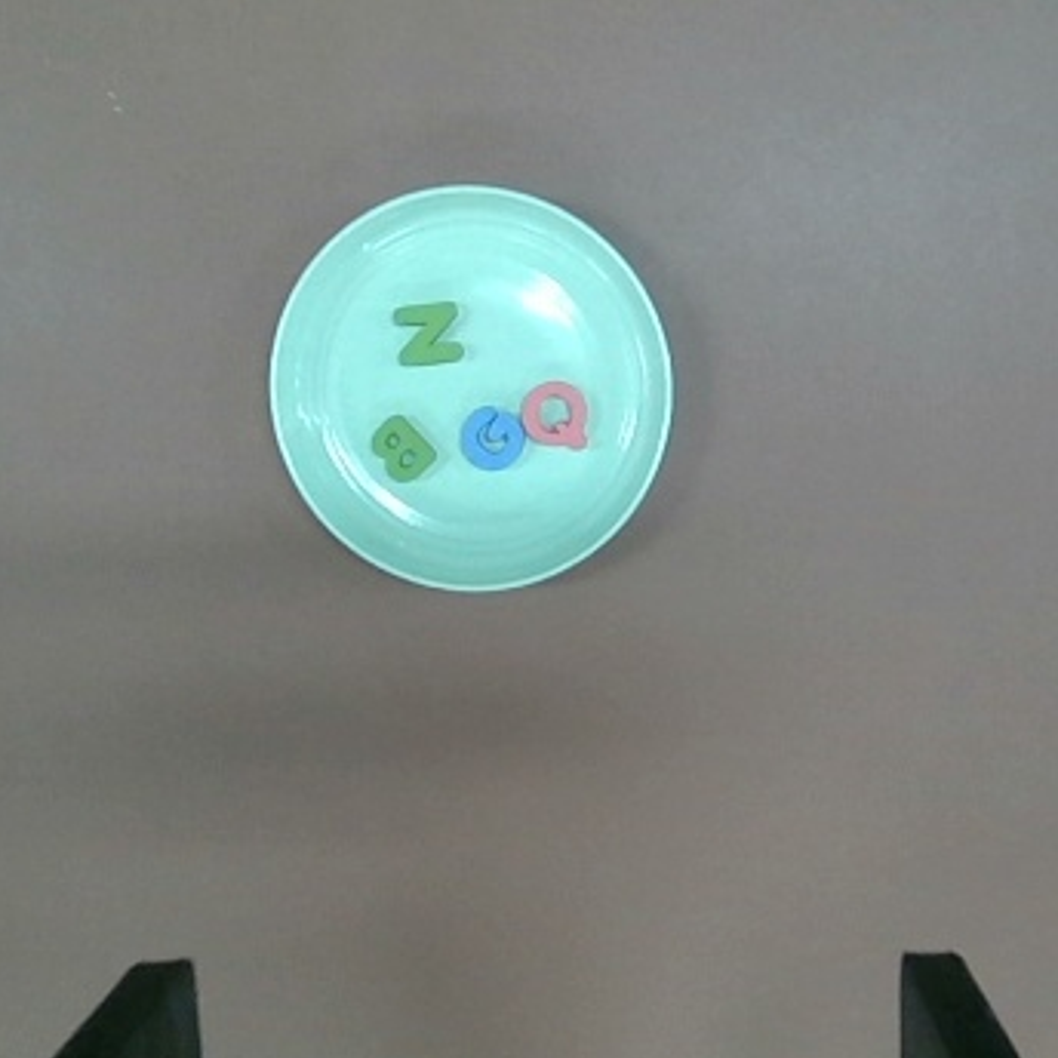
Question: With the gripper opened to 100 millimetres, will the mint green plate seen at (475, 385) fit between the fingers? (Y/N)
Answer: N

